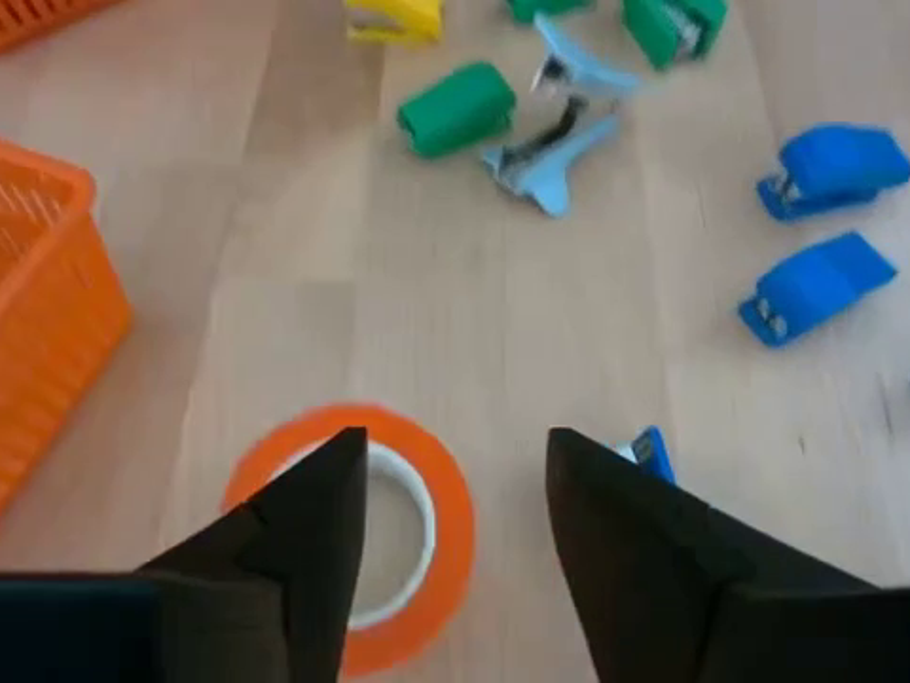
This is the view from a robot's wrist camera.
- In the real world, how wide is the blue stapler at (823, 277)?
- 2 cm
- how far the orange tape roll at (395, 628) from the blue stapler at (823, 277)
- 14 cm
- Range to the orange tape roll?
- 13 cm
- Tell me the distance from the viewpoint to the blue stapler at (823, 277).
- 16 cm
